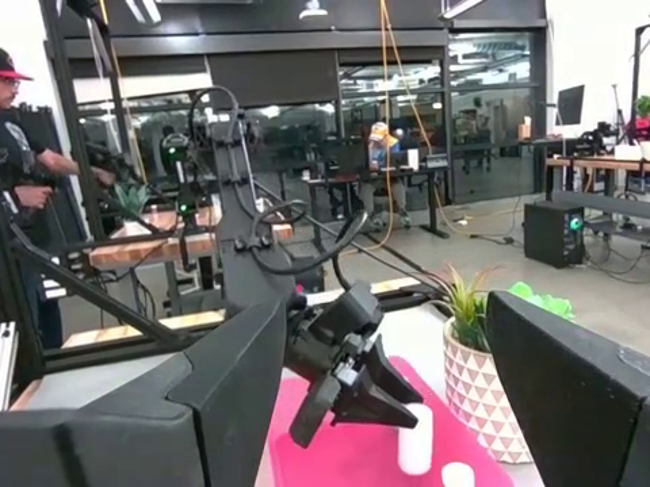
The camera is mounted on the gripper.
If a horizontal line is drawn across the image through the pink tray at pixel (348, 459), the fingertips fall above it.
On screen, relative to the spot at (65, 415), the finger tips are higher.
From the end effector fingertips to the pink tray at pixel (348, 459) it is 43.7 centimeters.
